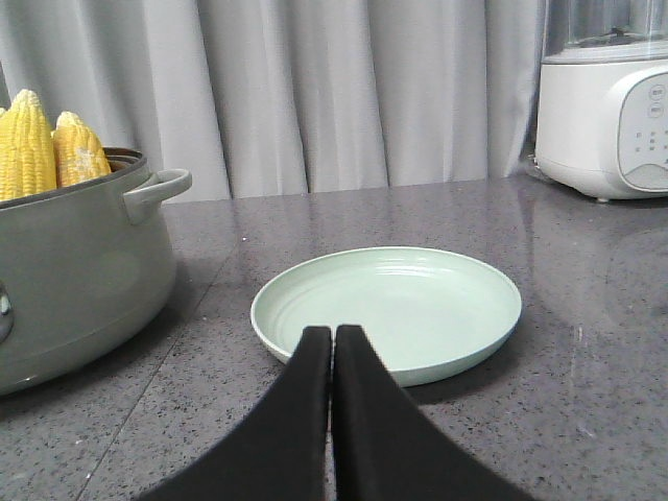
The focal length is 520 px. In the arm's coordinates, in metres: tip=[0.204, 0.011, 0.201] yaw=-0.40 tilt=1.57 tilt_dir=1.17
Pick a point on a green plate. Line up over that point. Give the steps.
Green plate: at (392, 303)
Spot straight below the gripper: below the picture
Error right in the picture ≈ 0.045 m
Error up in the picture ≈ 0.272 m
Picture right, in the arm's axes = (cos(yaw), sin(yaw)) = (cos(-0.40), sin(-0.40)) = (0.921, -0.389)
Picture up, in the arm's axes = (-sin(yaw), cos(yaw)) = (0.389, 0.921)
Move = error right × picture right + error up × picture up = 0.045 × (0.921, -0.389) + 0.272 × (0.389, 0.921) = (0.147, 0.233) m
Target = tip + move = (0.204, 0.011) + (0.147, 0.233) = (0.351, 0.244) m
Length of the move = √(0.147² + 0.233²) = 0.275 m
Lined up before moving (within 0.02 m)? 0.275 ≥ 0.02, so no
